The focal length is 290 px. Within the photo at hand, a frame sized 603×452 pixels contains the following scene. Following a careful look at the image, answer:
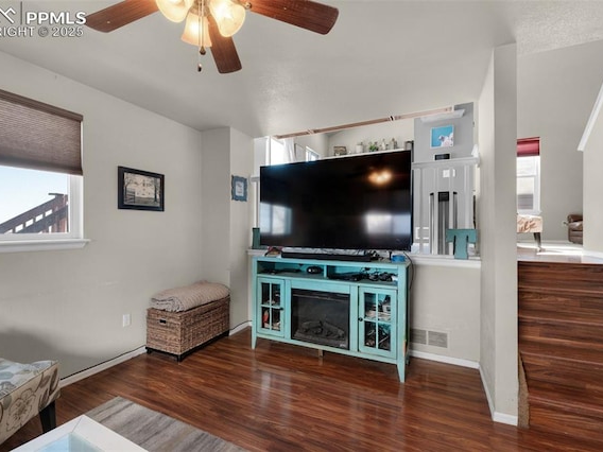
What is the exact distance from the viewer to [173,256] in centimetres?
306

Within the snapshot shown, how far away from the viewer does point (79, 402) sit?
195 cm

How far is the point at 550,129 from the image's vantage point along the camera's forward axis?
16.5 feet

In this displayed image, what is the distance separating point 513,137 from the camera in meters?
1.86

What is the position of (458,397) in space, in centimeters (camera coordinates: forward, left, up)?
(210, -112, -123)

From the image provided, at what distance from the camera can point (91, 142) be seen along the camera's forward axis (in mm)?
2327

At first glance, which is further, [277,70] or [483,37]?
[277,70]

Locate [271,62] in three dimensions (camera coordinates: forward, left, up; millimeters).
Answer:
(2002, 213, 1139)

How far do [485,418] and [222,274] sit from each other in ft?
8.56

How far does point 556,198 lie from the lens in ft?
16.6

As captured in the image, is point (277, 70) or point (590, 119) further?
point (590, 119)

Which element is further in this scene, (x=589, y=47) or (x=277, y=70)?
(x=589, y=47)

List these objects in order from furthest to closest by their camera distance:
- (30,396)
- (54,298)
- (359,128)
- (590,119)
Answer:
(359,128), (590,119), (54,298), (30,396)

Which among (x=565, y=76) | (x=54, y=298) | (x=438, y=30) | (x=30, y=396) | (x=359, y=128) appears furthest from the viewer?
(x=359, y=128)

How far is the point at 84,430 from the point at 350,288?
6.29 ft

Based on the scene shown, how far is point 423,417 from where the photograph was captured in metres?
1.88

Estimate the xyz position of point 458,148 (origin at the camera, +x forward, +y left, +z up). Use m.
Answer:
(4.59, -2.44, 1.22)

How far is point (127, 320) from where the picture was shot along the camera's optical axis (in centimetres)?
261

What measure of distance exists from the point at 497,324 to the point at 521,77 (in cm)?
465

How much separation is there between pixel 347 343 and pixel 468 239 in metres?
1.36

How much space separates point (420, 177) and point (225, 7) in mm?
2441

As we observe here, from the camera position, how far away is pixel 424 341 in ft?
8.91

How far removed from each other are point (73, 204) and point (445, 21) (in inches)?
113
